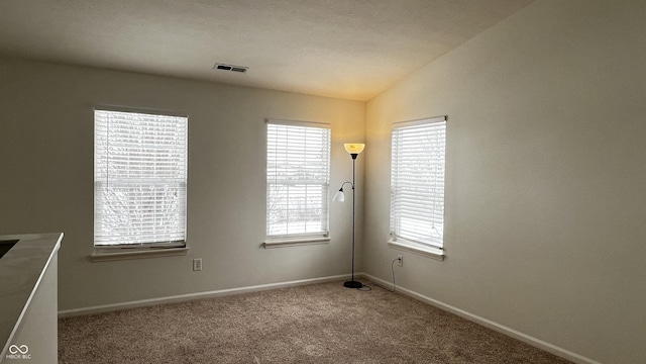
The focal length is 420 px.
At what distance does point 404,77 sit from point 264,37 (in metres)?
1.76

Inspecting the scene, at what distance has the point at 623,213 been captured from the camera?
2768mm

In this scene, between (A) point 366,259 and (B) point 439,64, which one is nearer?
(B) point 439,64

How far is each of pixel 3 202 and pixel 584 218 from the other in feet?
15.2

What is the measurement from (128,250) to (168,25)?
215 centimetres

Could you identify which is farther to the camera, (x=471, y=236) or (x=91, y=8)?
(x=471, y=236)

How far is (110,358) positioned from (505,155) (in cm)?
349

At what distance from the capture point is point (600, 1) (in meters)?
2.89

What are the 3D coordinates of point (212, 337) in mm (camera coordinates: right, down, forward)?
(-902, 1265, 3389)

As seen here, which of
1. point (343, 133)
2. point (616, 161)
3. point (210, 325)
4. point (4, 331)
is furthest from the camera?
point (343, 133)

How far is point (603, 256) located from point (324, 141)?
10.1ft

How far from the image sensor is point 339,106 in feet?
16.8

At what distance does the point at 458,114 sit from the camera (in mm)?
3990

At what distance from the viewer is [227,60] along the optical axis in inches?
153

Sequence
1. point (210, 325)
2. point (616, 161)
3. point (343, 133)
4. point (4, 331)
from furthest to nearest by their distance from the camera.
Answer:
point (343, 133)
point (210, 325)
point (616, 161)
point (4, 331)

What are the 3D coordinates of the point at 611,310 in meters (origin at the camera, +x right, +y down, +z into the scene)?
(1.96, 0.88, 2.83)

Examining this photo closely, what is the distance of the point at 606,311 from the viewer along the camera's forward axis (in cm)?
285

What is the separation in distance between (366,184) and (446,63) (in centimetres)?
182

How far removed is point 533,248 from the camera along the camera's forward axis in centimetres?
332

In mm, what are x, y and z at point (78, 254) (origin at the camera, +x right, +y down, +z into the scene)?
(-2242, 661, 3803)

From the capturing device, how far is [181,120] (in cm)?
422

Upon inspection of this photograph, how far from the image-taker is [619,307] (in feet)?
9.14
